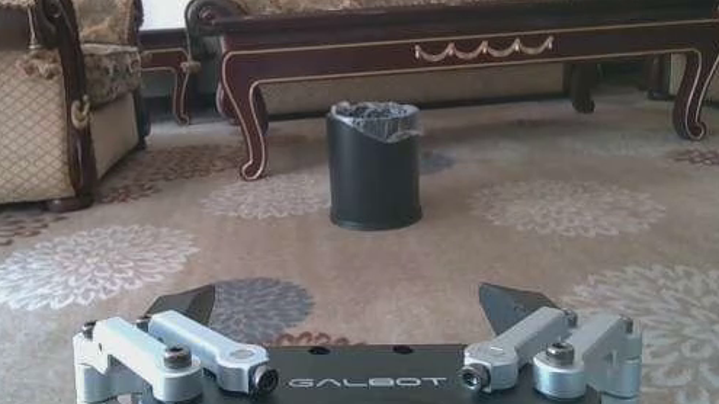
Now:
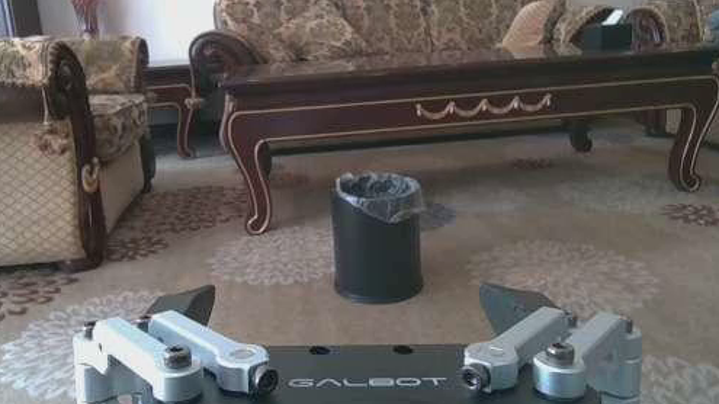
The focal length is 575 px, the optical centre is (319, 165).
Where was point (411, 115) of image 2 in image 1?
[410, 57]
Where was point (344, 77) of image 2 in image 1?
[341, 15]
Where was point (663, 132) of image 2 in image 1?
[665, 95]
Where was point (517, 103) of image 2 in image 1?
[518, 46]
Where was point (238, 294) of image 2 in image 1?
[231, 225]
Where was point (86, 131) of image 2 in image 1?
[75, 64]
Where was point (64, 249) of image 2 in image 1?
[53, 185]
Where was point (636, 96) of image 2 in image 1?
[640, 40]
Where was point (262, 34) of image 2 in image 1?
out of view
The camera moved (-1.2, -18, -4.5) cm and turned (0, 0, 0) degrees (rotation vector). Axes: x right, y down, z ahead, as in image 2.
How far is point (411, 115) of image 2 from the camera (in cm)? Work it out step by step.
Match in image 1: (410, 57)
Lens distortion: small
With the camera's turn undone = (410, 57) rotated by (0, 0, 0) degrees = (410, 57)
Shift in y = 57 − 115 = -58 px
Pixels from centre = 57 − 165 = -108 px
Depth = (focal length × move down − pixels from centre × move ahead) / shift = (575 × (-18) − (-108) × (-4.5)) / (-58) = (-10350 − 486) / (-58) = -10836 / (-58) = 186.8 cm
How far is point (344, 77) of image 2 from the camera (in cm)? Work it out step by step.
Match in image 1: (341, 15)
Lens distortion: small
With the camera's turn undone = (341, 15) rotated by (0, 0, 0) degrees = (341, 15)
Shift in y = 15 − 77 = -62 px
Pixels from centre = 15 − 165 = -150 px
Depth = (focal length × move down − pixels from centre × move ahead) / shift = (575 × (-18) − (-150) × (-4.5)) / (-62) = (-10350 − 675) / (-62) = -11025 / (-62) = 177.8 cm
